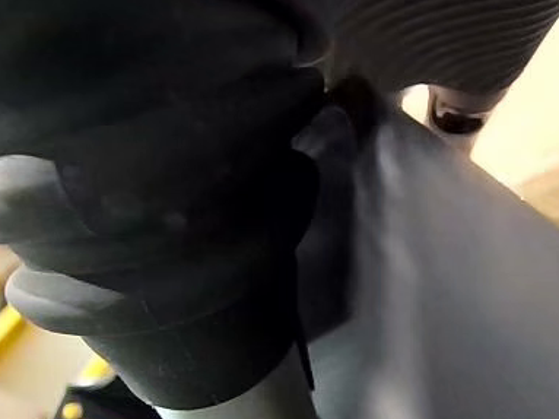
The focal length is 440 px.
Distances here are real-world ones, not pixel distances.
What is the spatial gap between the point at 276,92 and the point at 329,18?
0.55 inches

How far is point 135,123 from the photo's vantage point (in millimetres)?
50

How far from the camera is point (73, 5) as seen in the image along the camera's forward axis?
43 millimetres

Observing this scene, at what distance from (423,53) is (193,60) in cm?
5.0

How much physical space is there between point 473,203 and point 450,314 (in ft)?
0.069

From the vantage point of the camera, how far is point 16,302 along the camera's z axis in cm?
6.6

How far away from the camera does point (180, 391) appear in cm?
7.0

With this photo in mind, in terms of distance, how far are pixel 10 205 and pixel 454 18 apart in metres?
0.071

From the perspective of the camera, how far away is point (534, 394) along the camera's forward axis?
0.077 metres

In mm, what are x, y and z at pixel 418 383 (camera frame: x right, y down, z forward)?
(27, 34, 82)

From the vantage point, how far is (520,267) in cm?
7.2

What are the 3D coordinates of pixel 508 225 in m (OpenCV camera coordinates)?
(0.040, 0.003, 0.075)

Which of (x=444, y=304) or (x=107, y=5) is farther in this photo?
(x=444, y=304)

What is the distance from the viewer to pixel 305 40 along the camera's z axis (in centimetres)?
6.4

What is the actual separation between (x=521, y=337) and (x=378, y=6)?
6.2 cm

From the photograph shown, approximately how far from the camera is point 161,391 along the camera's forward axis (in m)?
0.070

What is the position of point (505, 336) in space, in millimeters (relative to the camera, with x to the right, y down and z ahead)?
(42, 23, 78)

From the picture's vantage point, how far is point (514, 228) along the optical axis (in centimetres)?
7.4

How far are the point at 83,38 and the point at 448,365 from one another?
0.077 m

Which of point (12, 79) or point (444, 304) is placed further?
point (444, 304)
